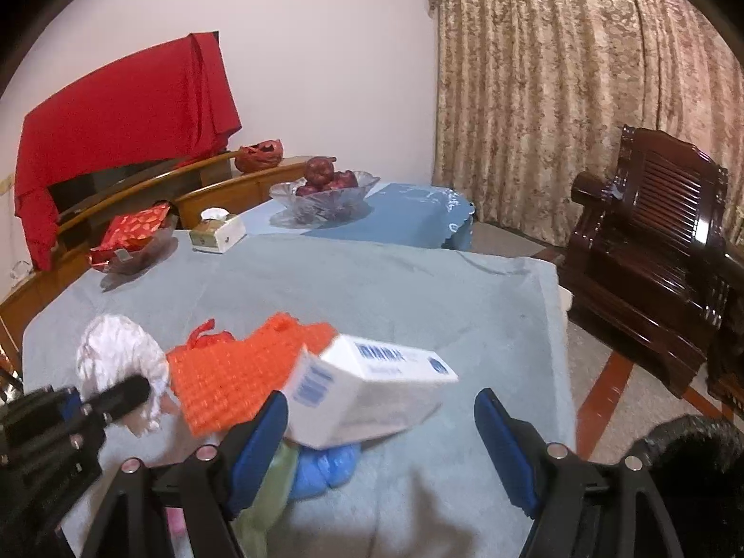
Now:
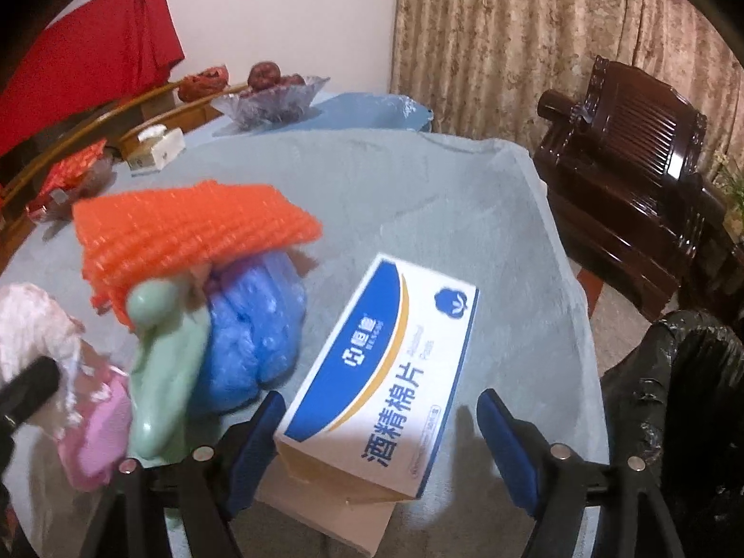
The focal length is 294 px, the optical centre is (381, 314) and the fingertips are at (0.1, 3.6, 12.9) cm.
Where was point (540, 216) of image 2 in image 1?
[551, 350]
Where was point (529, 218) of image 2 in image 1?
[541, 352]
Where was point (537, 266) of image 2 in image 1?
[540, 401]
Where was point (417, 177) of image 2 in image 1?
[455, 304]
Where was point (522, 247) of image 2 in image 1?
[531, 380]
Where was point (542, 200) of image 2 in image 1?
[556, 332]
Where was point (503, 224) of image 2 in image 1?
[520, 357]
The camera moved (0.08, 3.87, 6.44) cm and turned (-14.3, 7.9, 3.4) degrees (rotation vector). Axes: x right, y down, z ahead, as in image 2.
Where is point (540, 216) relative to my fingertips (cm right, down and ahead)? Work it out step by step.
Match in image 1: (551, 350)
Lens distortion: too large to triangulate
Depth by eye ≈ 19.4 cm
Right of the camera ≈ 12.4 cm
Down from the camera ≈ -7.7 cm
Offset = (right, down, depth) − fingertips = (12.4, -7.7, 19.4) − (0.1, 3.6, 12.9) = (12.3, -11.3, 6.5) cm
Is that point where the fingertips would close? no
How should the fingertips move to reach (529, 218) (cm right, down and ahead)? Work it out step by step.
Match in image 1: (541, 352)
Lens distortion: too large to triangulate
Depth by eye ≈ 19.9 cm
Right of the camera ≈ 11.6 cm
Down from the camera ≈ -7.5 cm
Offset = (right, down, depth) − fingertips = (11.6, -7.5, 19.9) − (0.1, 3.6, 12.9) = (11.5, -11.1, 7.0) cm
Is that point where the fingertips would close? no
